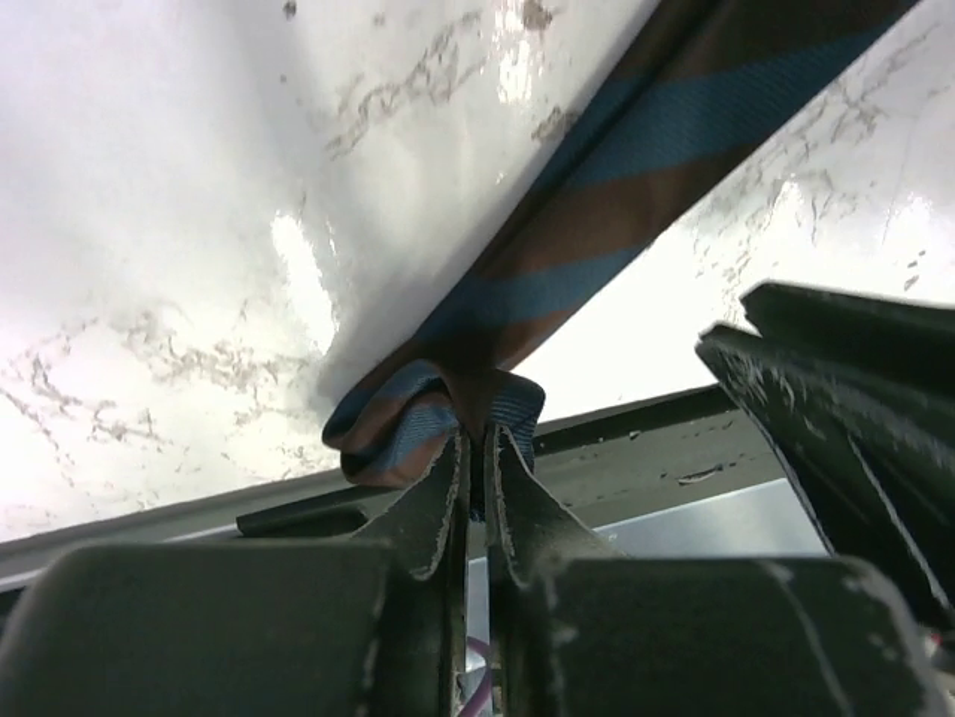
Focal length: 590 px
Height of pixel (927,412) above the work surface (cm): 7.6
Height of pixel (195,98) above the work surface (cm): 0.0
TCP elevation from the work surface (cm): 4.1
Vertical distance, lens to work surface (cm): 11.0
